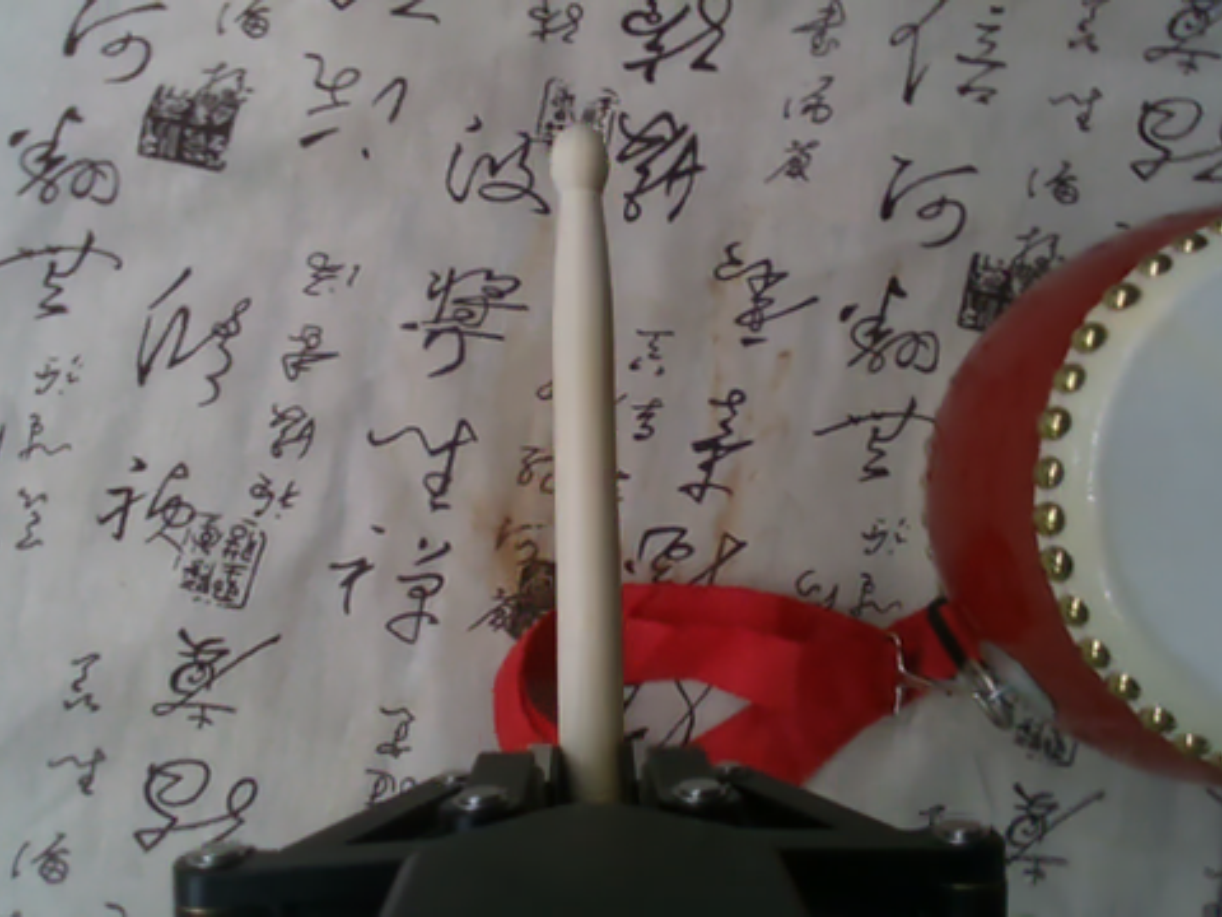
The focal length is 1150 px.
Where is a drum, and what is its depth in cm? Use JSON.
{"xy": [1172, 467], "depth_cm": 31.2}
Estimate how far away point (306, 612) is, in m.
0.410
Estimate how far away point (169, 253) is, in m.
0.416
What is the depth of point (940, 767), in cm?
41.8
